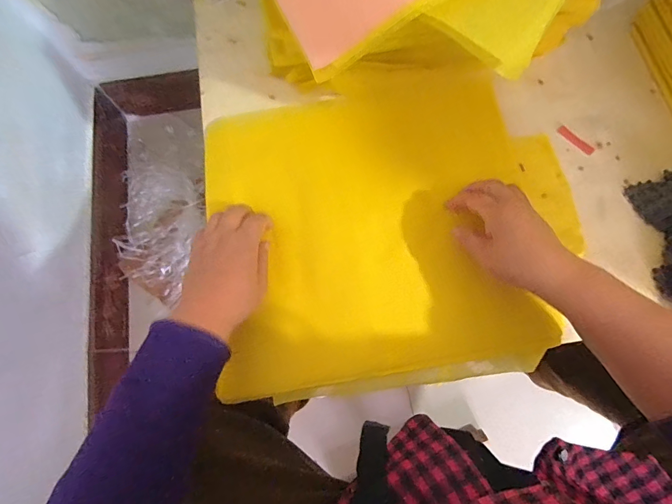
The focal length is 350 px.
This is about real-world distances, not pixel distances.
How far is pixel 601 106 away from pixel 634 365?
12.92 inches

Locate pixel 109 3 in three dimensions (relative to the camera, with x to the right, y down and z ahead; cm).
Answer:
(-43.5, -47.8, 67.0)

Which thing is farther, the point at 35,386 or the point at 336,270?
the point at 35,386

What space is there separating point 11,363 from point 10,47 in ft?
1.808

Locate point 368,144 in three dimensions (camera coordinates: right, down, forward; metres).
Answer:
(0.038, -0.127, 0.414)

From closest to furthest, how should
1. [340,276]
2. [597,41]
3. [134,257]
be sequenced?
1. [340,276]
2. [597,41]
3. [134,257]

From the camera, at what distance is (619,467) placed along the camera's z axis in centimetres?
35.5

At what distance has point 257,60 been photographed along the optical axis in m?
0.476

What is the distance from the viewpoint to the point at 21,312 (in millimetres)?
554

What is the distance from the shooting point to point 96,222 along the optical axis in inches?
29.19

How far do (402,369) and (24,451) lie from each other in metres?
0.567

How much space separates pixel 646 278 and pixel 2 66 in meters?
0.999

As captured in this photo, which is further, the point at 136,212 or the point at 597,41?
the point at 136,212

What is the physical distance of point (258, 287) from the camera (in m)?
0.331

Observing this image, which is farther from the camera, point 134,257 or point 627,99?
point 134,257

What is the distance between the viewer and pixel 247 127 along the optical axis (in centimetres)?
42.0

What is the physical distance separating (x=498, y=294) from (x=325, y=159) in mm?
242

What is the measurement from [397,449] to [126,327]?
686 mm

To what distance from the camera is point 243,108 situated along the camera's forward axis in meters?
0.452

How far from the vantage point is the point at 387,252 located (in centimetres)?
38.0

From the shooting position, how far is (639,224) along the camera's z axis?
0.393 m

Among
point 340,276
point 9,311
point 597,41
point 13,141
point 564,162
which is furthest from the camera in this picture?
point 13,141

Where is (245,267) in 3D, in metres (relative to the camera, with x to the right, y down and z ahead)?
(-0.085, 0.014, 0.325)
